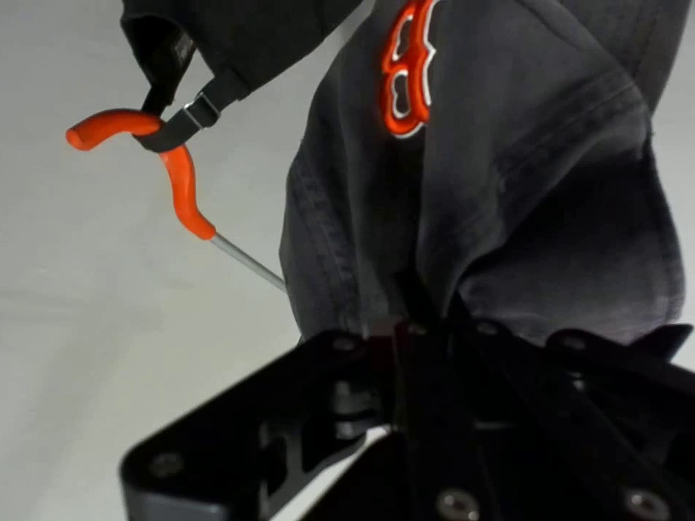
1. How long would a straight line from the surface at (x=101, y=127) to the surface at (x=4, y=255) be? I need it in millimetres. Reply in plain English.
It comes to 590 mm.
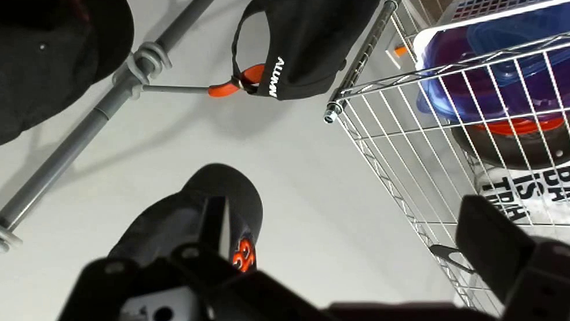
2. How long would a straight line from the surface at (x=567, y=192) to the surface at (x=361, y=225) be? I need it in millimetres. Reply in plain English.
It comes to 472 mm.
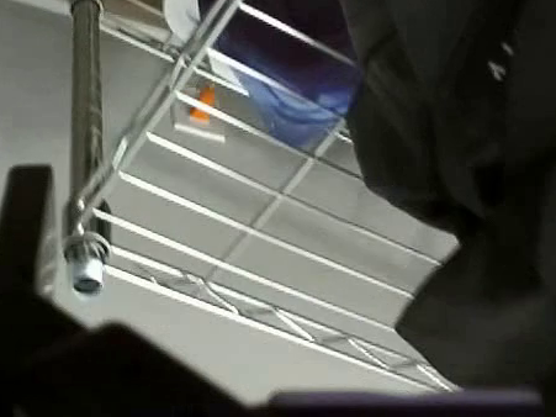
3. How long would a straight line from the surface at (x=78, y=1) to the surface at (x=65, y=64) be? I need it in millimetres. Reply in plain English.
It comes to 553 mm.
